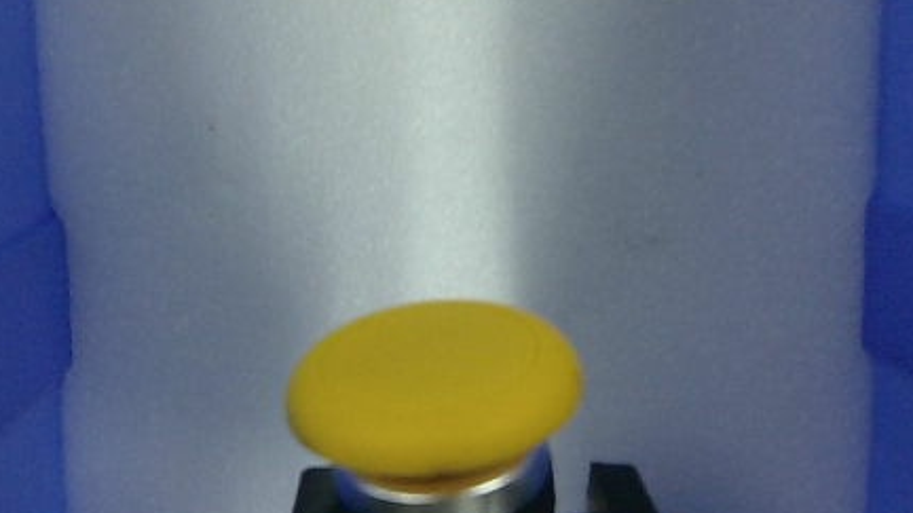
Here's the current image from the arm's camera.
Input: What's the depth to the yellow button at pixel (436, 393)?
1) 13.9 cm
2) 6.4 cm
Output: 1
